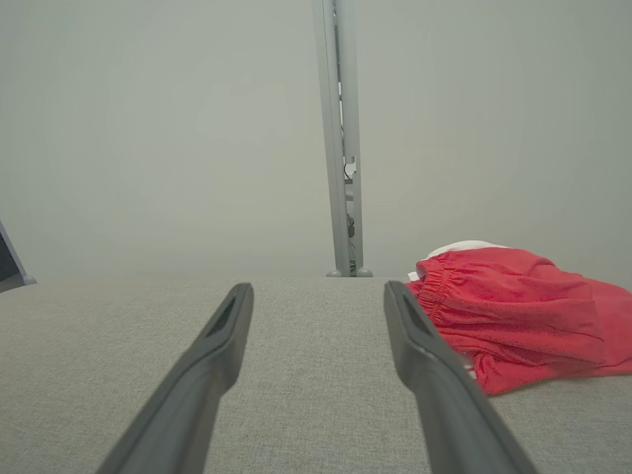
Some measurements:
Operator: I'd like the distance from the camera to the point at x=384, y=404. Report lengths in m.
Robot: 0.241
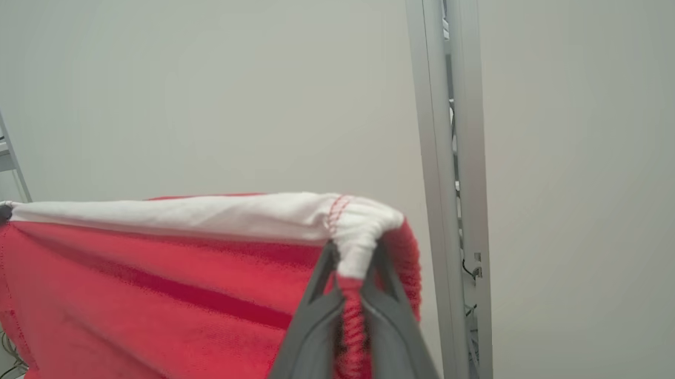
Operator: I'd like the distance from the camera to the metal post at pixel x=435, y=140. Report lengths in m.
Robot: 0.443
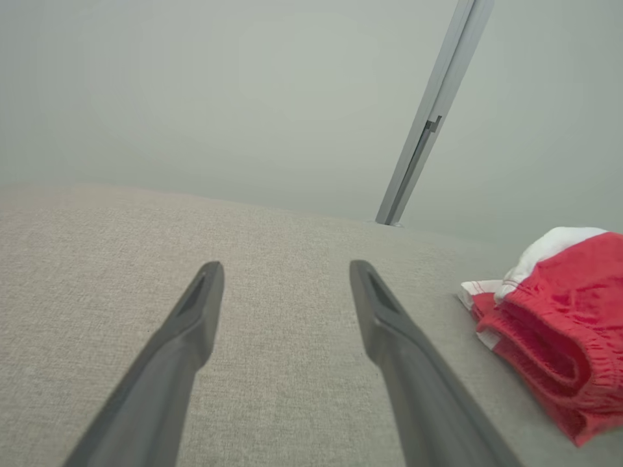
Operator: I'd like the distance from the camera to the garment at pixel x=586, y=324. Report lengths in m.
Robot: 0.218
